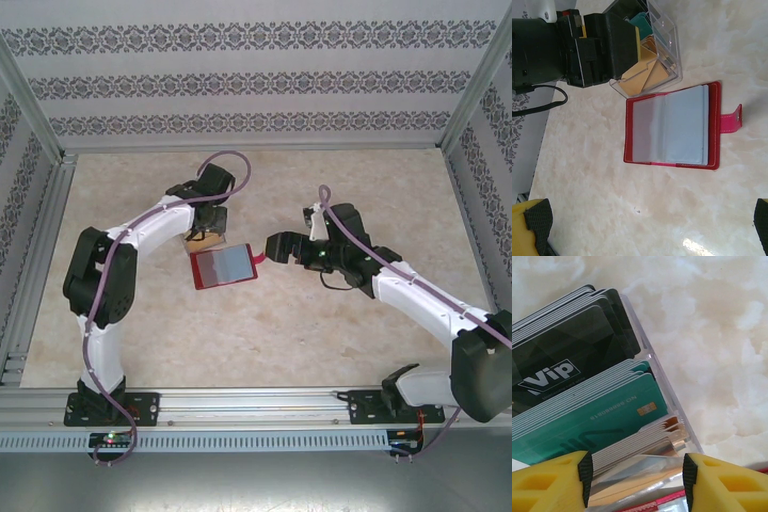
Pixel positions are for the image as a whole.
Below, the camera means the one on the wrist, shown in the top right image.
What's the straight distance from the surface at [650, 148] over to the surface at [619, 119]? Roughly is fine. Answer in a sentence. It comes to 0.10 meters.
Which is closer to where the photo was taken from, the surface at [717, 107] or the sleeves near [668, 125]? Answer in a sentence. The surface at [717, 107] is closer.
What's the distance from my viewpoint to the surface at [656, 126]? Roughly is fine. Tell me briefly. Maybe 0.30 meters.
